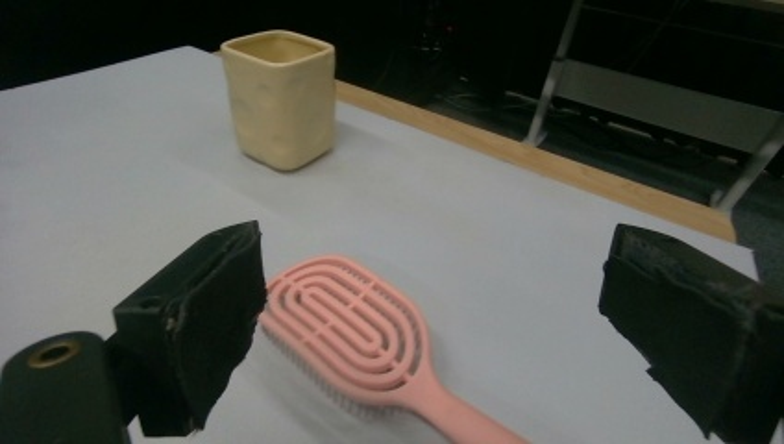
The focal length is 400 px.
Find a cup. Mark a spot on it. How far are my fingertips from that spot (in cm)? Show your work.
Where the fingertips would meet: at (423, 245), depth ≈ 11.2 cm
Cup: at (272, 50), depth ≈ 40.1 cm
Ahead = object depth − fingertip depth = 40.1 − 11.2 = 28.9 cm
Right of the fingertips ≈ -12.8 cm
Down from the fingertips ≈ -17.7 cm
Total distance = √(ahead² + right² + down²) = √(28.9² + (-12.8)² + (-17.7)²) = 36.2 cm
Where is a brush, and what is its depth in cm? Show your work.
Pixel: (339, 317)
Edges: (364, 403), (426, 328)
Span in pixels = √((426 − 364)² + (403 − 328)²) = 97 px
Real span ≈ 5.6 cm
Distance = focal length × real span ÷ span in pixels = 400 × 5.6 ÷ 97 = 23.1 cm
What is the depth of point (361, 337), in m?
0.233
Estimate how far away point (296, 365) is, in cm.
25.0
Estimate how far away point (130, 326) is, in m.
0.061
